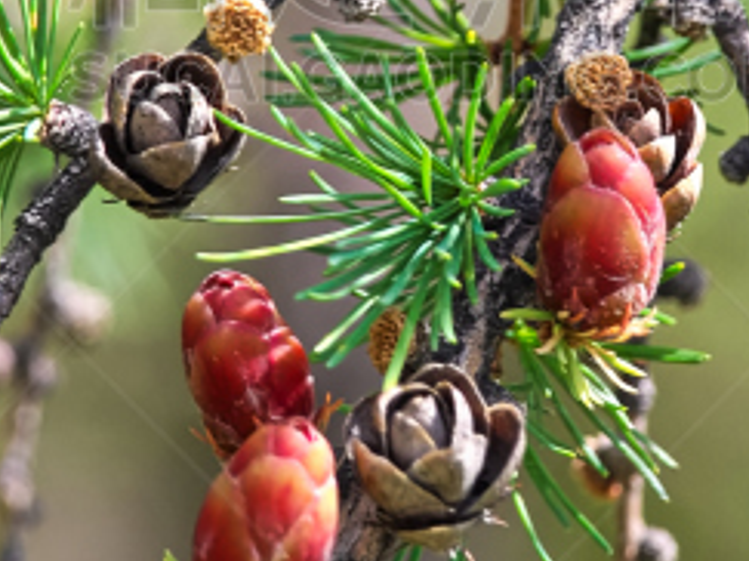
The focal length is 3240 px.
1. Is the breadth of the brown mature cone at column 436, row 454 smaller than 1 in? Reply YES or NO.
YES.
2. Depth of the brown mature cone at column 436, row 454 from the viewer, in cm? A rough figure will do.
Its depth is about 27 cm.
